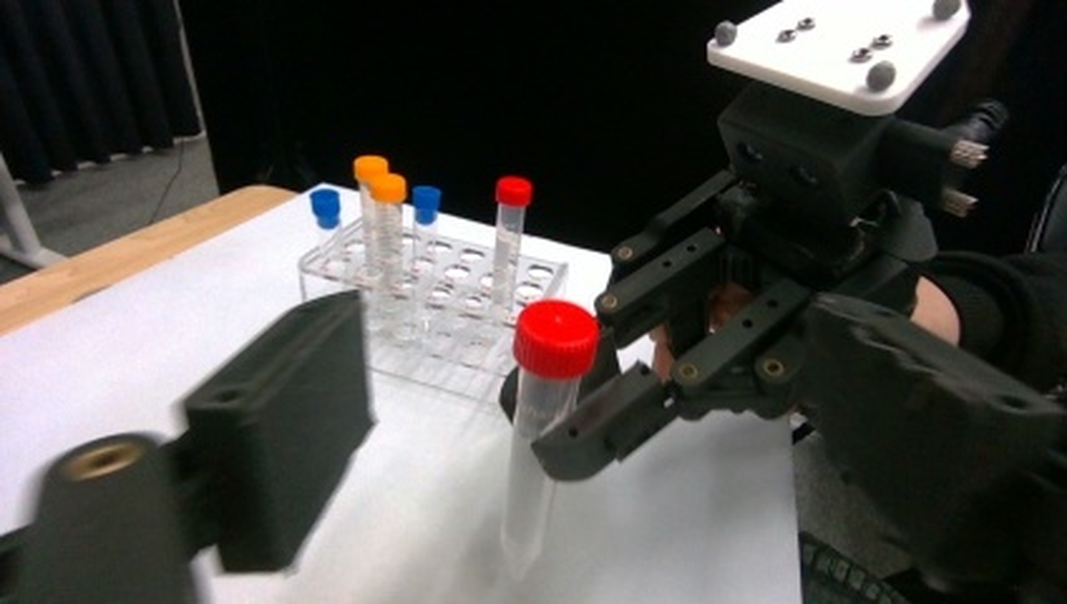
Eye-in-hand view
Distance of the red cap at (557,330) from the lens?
approx. 13.8 cm
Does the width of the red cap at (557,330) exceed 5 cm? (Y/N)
N
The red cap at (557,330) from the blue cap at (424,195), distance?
approx. 21.8 cm
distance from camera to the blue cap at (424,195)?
approx. 33.1 cm
